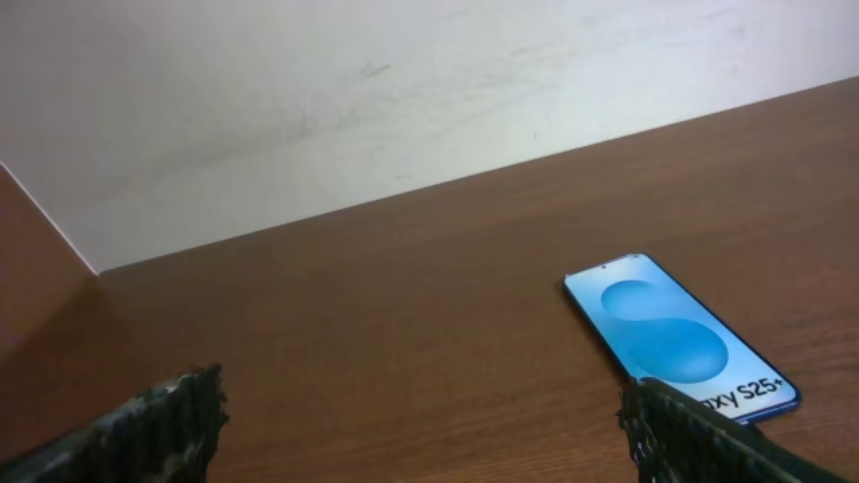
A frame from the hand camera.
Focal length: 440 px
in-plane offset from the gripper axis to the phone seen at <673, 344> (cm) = right 15.6 / down 10.9
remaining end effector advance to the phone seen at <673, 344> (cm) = 15.1
